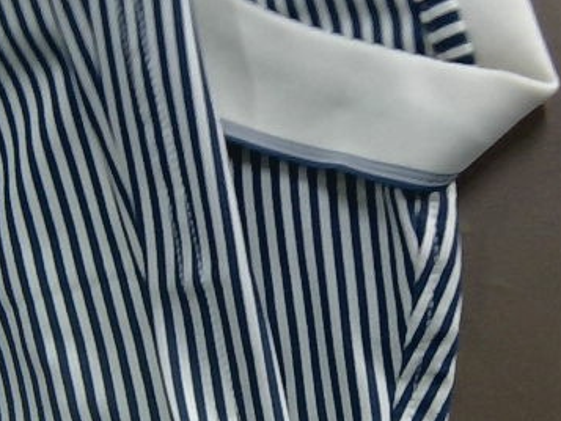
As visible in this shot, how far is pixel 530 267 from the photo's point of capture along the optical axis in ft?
0.716

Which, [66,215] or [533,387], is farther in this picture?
[66,215]

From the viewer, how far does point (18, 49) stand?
0.246 m

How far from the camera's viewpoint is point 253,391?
0.728 ft

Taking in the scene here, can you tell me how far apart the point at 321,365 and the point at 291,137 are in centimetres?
7.1

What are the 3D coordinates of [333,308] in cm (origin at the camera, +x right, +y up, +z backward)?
(1.6, -3.0, -22.3)

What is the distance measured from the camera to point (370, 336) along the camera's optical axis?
0.725 ft

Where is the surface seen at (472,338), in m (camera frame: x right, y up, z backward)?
(0.059, -0.039, -0.220)

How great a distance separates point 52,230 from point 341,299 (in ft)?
0.318

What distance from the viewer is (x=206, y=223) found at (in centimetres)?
22.4

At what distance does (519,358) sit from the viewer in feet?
0.713

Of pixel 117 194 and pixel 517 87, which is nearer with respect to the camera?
pixel 517 87

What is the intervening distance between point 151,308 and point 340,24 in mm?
107

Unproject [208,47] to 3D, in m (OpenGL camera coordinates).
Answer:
(-0.023, 0.051, -0.232)

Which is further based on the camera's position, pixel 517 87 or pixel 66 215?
pixel 66 215

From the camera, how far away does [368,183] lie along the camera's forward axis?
22.3cm

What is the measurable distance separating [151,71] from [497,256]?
12.1cm

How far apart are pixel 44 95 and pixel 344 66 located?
99 millimetres

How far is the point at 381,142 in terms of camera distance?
0.724 feet

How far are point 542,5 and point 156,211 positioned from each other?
0.133m

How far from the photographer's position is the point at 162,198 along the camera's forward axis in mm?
228
